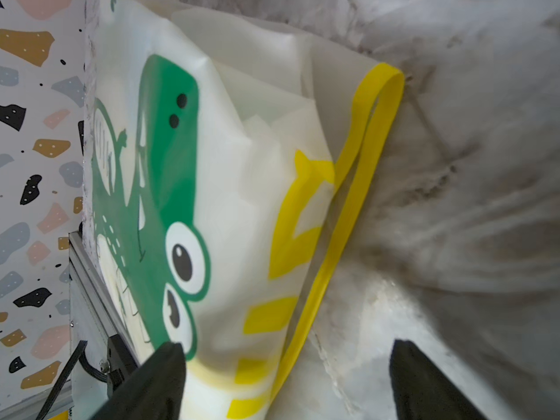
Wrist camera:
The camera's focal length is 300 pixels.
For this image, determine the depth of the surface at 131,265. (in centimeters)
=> 15.9 centimeters, roughly.
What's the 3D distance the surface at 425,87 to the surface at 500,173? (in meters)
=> Just about 0.035 meters.
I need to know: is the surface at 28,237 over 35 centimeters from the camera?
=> yes
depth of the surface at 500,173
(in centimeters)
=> Roughly 8.7 centimeters.
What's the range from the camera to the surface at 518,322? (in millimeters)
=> It's about 89 millimeters away.
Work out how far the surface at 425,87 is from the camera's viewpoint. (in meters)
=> It's 0.098 meters away.
